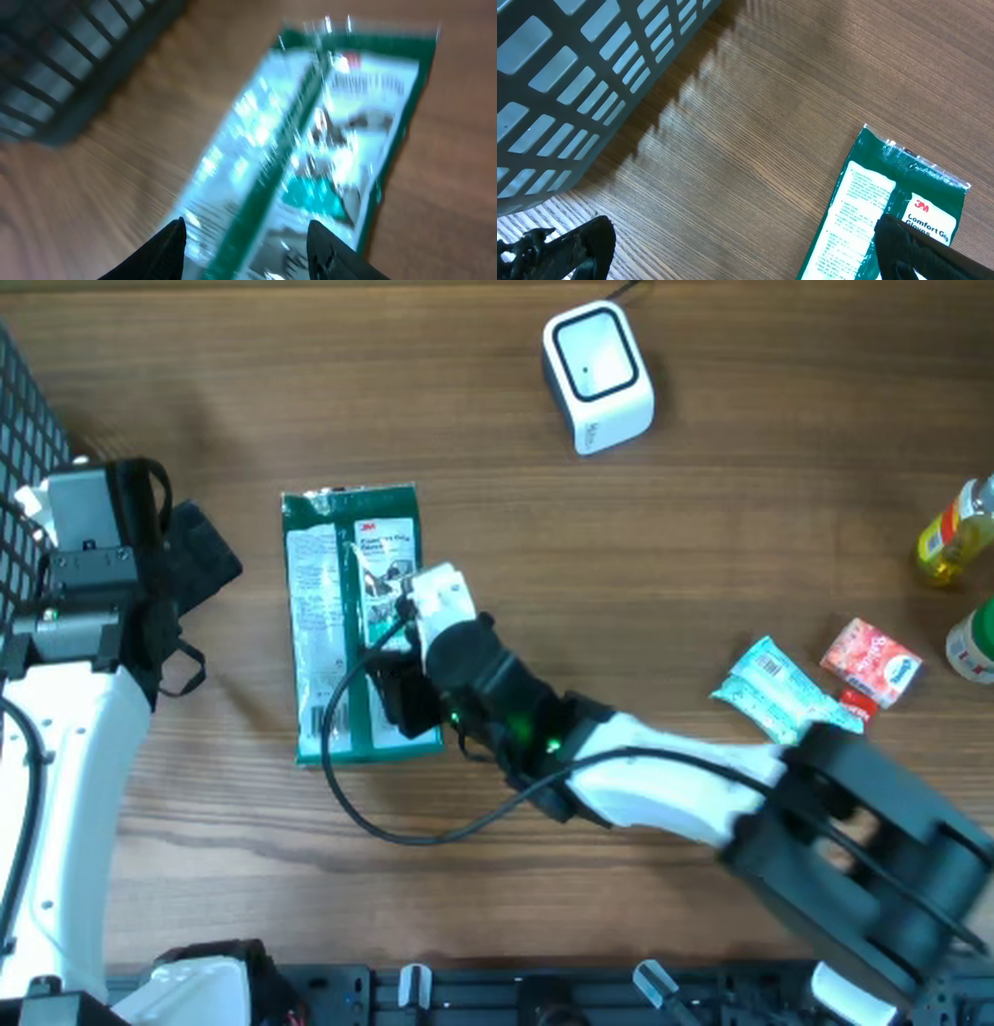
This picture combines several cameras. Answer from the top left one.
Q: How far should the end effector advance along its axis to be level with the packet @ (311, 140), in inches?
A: About 3.8 in.
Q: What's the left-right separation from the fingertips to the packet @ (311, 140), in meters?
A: Right by 0.047 m.
